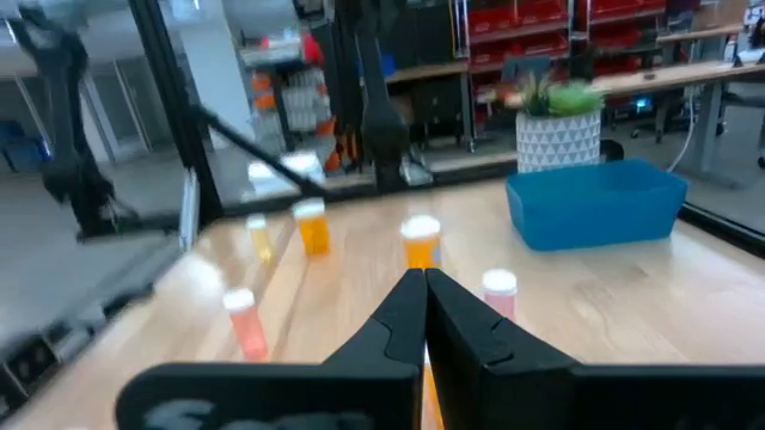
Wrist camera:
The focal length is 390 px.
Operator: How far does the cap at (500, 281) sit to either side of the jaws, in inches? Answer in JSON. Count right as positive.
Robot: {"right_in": 3.3}
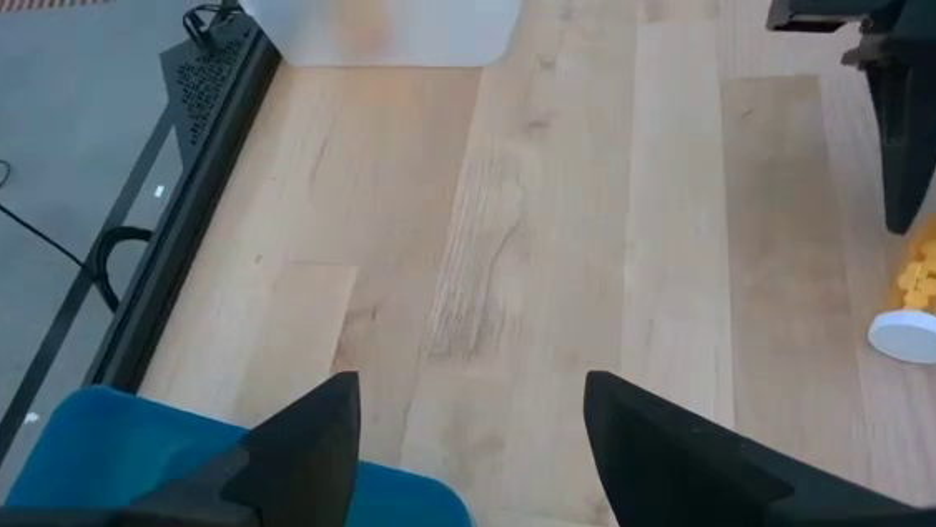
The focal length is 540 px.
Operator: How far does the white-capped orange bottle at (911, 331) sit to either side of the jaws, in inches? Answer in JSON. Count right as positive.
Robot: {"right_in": 6.9}
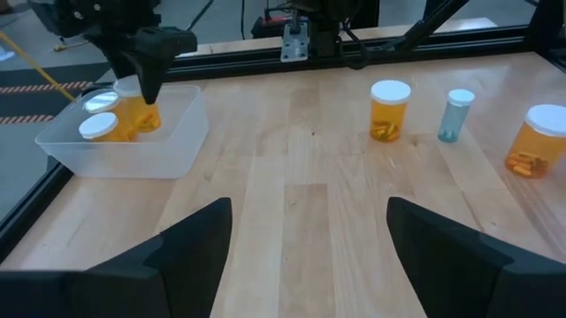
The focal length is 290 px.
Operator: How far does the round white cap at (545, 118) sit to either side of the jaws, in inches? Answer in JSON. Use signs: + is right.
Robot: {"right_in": 9.3}
